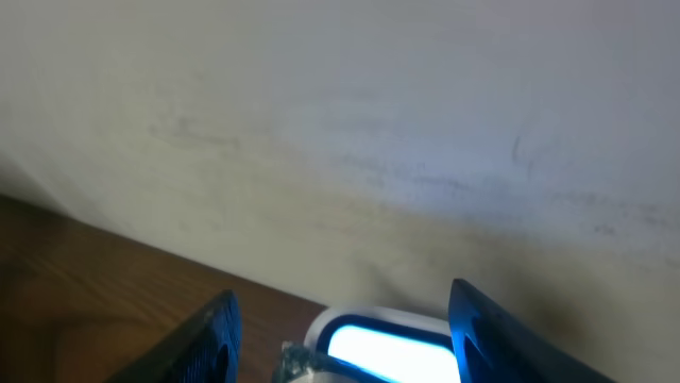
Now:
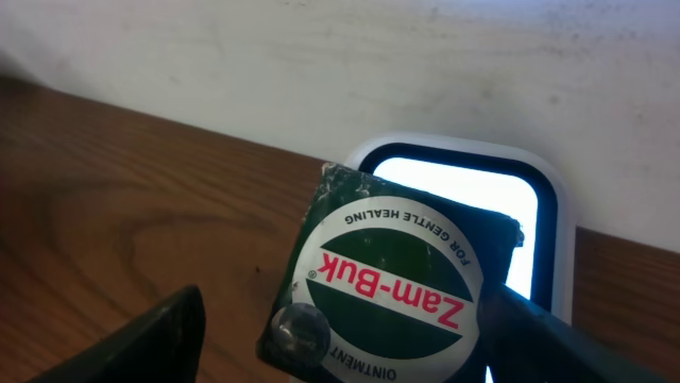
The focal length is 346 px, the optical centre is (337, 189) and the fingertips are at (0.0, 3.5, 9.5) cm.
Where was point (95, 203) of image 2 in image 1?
[98, 340]
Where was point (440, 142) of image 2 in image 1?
[385, 314]
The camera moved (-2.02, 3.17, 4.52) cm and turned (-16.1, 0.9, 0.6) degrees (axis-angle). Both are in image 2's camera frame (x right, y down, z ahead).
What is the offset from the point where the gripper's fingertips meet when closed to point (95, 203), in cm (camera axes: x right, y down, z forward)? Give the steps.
Match in image 1: (98, 340)
Lens distortion: small
With the camera's turn undone = (98, 340) rotated by (16.1, -0.9, -0.6) degrees = (110, 238)
Disparity in y = 238 - 203 = 35 px
Pixels from centre = 238 - 189 = 49 px
Depth = (focal length * move down - pixels from centre * move ahead) / disparity = (346 * 3.17 - 49 * 4.52) / 35 = (1096.82 - 221.48) / 35 = 875.34 / 35 = 25.0 cm
Right of the camera ~ -17.7 cm
Down from the camera ~ 1.0 cm
Offset = (right, down, depth) - fingertips = (-17.7, 1.0, 25.0) - (0.0, 3.5, 9.5) = (-17.7, -2.5, 15.5) cm
If I closed now, would that point be between the fingertips? no
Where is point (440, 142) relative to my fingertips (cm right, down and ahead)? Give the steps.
Match in image 1: (385, 314)
Lens distortion: small
With the camera's turn undone = (385, 314) rotated by (16.1, -0.9, -0.6) degrees = (378, 211)
Disparity in y = 211 - 142 = 69 px
Pixels from centre = 211 - 189 = 22 px
Depth = (focal length * move down - pixels from centre * move ahead) / disparity = (346 * 3.17 - 22 * 4.52) / 69 = (1096.82 - 99.44) / 69 = 997.38 / 69 = 14.5 cm
Right of the camera = (x - centre x) * depth / focal length = (440 - 337) * 14.5 / 346 = 4.3 cm
Down from the camera = (y - centre y) * depth / focal length = (142 - 189) * 14.5 / 346 = -2.0 cm
Offset = (right, down, depth) - fingertips = (4.3, -2.0, 14.5) - (0.0, 3.5, 9.5) = (4.3, -5.5, 5.0) cm
If I closed now, would that point be between the fingertips? no
